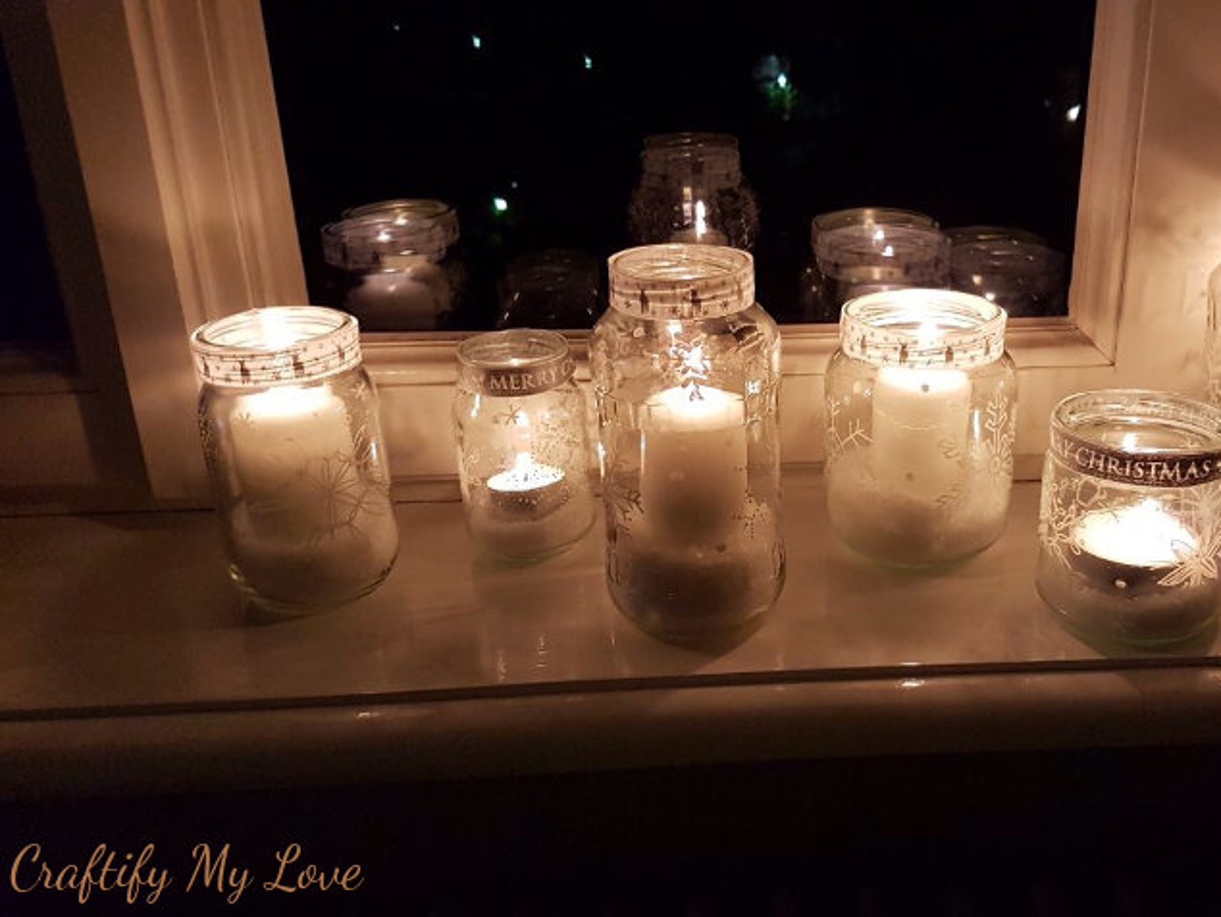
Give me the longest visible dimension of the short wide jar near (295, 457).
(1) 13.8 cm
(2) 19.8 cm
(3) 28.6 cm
(1)
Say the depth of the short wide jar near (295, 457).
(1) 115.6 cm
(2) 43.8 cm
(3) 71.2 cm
(3)
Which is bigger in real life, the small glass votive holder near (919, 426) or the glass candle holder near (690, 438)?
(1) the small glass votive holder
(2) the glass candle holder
(2)
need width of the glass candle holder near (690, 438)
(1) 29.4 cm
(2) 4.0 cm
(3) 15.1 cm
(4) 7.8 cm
(4)
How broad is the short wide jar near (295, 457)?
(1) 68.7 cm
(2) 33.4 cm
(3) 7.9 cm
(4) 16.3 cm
(3)
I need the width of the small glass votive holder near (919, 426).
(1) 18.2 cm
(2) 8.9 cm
(2)
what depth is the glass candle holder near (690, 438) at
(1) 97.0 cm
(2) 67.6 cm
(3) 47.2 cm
(2)
